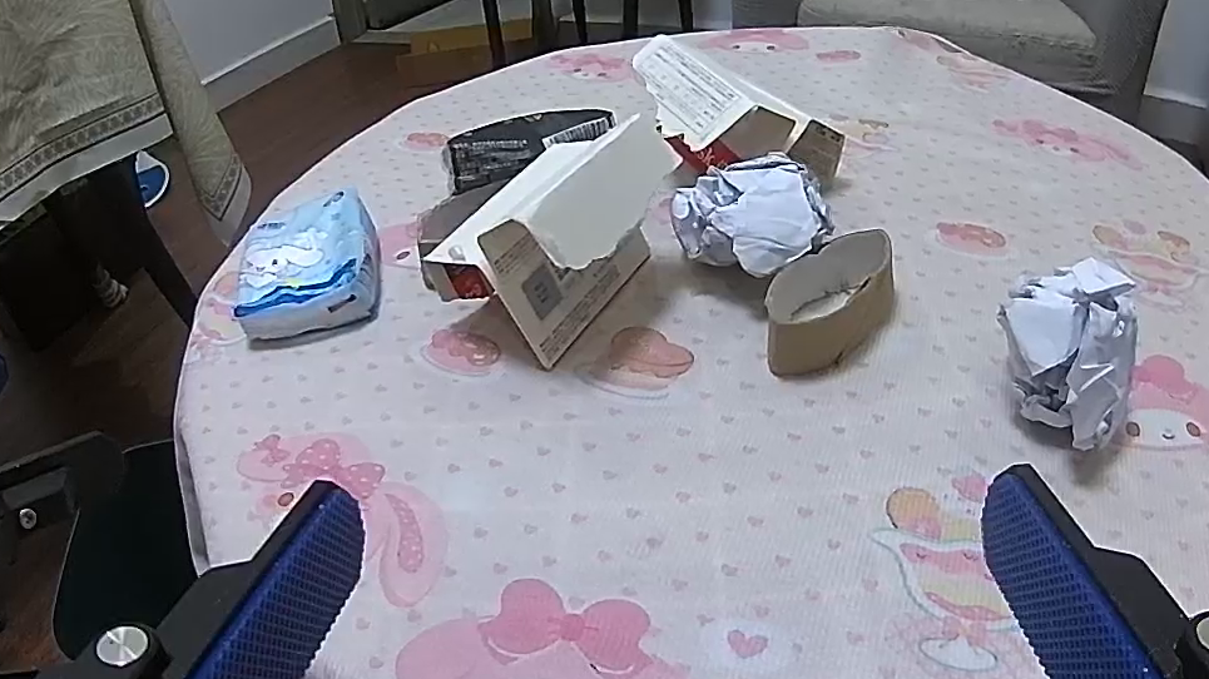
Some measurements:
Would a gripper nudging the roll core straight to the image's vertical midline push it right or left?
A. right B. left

B

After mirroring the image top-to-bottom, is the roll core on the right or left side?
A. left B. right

B

